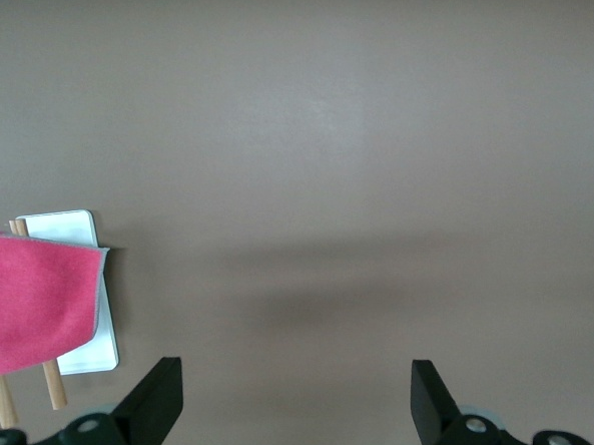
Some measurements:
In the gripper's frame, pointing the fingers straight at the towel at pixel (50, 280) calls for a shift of 0.32 m left and 0.04 m down.
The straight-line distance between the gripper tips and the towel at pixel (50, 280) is 0.43 m.
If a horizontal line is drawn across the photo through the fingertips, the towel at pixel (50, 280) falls above it.
